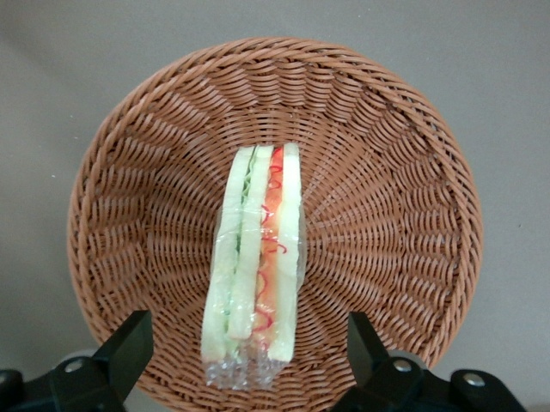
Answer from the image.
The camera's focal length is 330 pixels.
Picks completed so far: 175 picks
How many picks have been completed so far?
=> 175 picks
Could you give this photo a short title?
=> Wrapped Sandwich in a Wicker Basket
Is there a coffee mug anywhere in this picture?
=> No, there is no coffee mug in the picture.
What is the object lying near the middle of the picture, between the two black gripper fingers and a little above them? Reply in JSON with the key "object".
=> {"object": "plastic-wrapped sandwich"}
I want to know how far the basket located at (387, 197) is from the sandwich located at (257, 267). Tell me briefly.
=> Around 13.6 centimeters.
